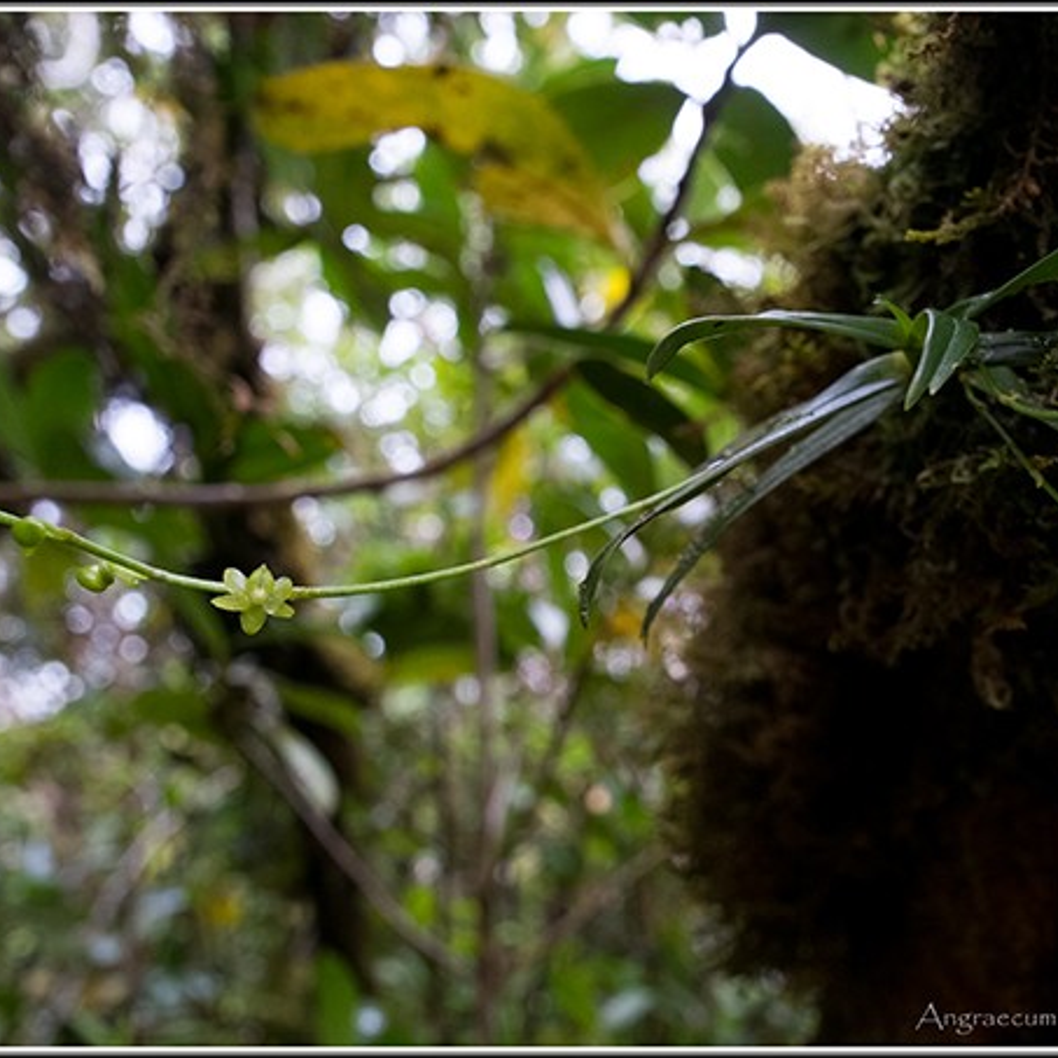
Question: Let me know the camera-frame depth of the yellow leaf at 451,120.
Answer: Approx. 497 mm

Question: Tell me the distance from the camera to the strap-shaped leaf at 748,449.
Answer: Approx. 265 mm

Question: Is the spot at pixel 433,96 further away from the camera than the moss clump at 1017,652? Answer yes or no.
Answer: Yes

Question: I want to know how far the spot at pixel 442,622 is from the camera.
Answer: Approx. 703 mm

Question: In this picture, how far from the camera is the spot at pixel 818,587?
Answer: Approx. 386 mm

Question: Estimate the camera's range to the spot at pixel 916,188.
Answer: Approx. 343 mm

